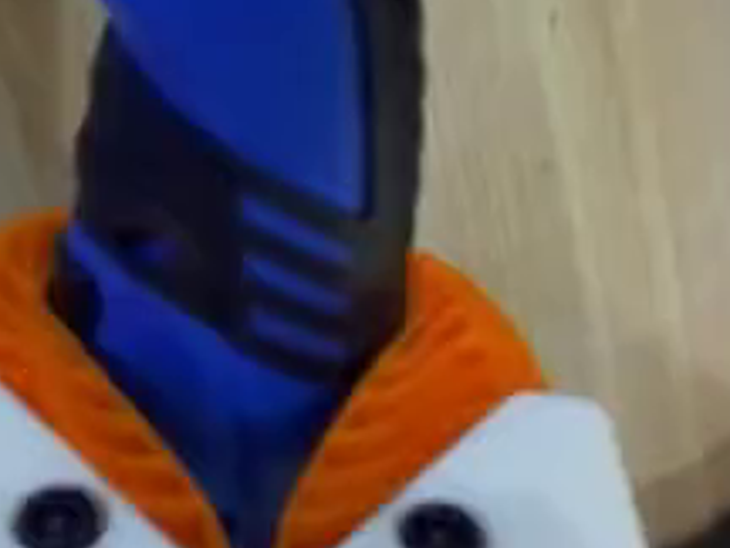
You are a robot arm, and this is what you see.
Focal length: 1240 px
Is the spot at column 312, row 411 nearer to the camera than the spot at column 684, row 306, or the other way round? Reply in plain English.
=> Of the spot at column 684, row 306 and the spot at column 312, row 411, the camera is closer to the spot at column 312, row 411.
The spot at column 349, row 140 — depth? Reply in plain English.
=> From the viewpoint of this photo, the spot at column 349, row 140 is 15.8 centimeters away.
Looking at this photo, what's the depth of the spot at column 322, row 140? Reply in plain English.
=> The spot at column 322, row 140 is at a depth of 15.7 centimeters.
